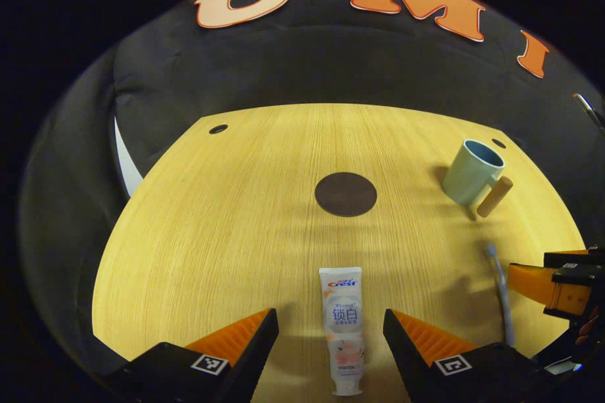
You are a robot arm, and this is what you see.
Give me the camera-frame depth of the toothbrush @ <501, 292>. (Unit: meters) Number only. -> 0.218
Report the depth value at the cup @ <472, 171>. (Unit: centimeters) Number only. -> 25.9
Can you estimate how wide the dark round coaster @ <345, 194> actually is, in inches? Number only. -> 3.9
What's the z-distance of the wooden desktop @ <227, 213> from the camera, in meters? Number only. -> 0.302
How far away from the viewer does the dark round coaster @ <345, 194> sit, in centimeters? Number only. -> 32.2
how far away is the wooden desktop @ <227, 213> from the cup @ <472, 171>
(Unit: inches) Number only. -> 15.4
